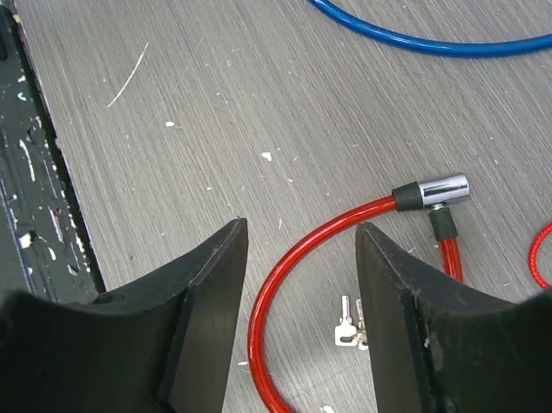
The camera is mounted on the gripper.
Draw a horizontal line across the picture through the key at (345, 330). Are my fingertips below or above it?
above
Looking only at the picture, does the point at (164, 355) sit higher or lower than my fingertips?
lower
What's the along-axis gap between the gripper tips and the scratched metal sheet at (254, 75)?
24.2 centimeters
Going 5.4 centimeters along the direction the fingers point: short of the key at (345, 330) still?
no
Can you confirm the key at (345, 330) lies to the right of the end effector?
yes
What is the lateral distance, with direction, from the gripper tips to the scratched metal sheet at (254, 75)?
4.9 centimeters left
